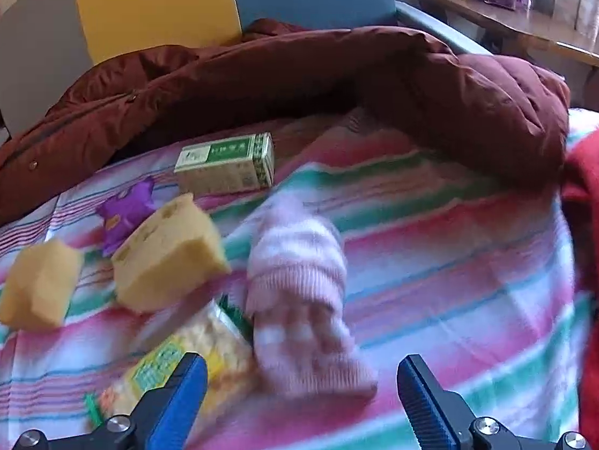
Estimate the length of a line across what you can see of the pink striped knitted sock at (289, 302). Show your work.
True span ≈ 5.0 cm
Endpoints: (246, 314), (344, 289)
Span in pixels = √((344 - 246)² + (314 - 289)²) = 101 px
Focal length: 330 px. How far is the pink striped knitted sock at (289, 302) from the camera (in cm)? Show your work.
Distance from the camera = focal length × true span / span in pixels = 330 × 5.0 / 101 = 16.3 cm
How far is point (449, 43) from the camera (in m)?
0.45
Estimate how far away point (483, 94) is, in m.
0.17
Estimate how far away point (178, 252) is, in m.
0.16
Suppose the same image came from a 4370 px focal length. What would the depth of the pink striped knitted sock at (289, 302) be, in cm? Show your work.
Distance from the camera = focal length × true span / span in pixels = 4370 × 5.0 / 101 = 216.3 cm
